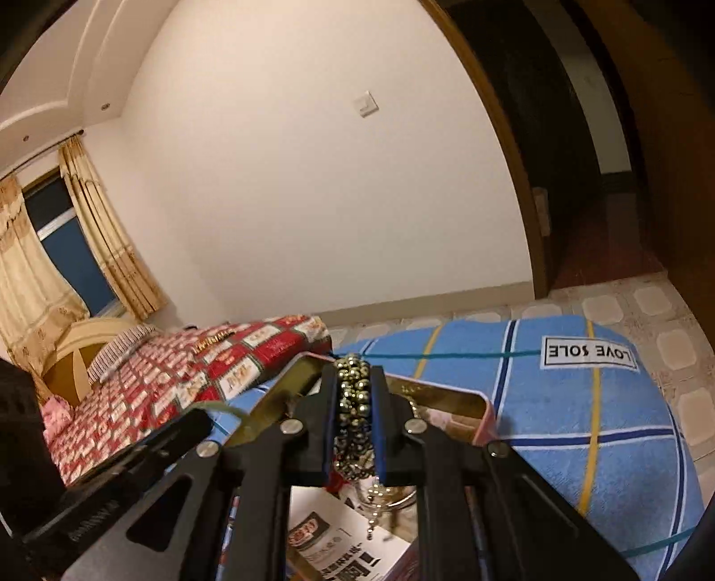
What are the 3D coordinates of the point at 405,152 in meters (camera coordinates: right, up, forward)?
(0.229, 0.626, 0.979)

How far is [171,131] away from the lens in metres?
1.323

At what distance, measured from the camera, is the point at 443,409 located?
0.191 m

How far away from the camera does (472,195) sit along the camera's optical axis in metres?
0.972

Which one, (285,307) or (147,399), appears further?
(285,307)

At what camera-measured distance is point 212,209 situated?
5.339 ft

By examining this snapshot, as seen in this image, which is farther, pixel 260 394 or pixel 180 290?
pixel 180 290

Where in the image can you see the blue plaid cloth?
[581,402]

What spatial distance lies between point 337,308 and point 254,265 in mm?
648

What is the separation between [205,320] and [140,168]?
151.2 centimetres

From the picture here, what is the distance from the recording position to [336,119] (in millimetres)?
996

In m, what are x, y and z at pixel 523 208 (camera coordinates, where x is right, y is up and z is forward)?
(0.706, 0.393, 0.900)

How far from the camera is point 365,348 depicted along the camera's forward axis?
1.031 ft

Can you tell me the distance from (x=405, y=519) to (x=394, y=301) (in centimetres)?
136.8

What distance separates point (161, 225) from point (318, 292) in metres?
1.645

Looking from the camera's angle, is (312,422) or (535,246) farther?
(535,246)

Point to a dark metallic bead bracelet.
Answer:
(354,420)

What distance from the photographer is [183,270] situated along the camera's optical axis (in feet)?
6.787

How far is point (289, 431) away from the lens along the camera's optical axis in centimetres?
8.0
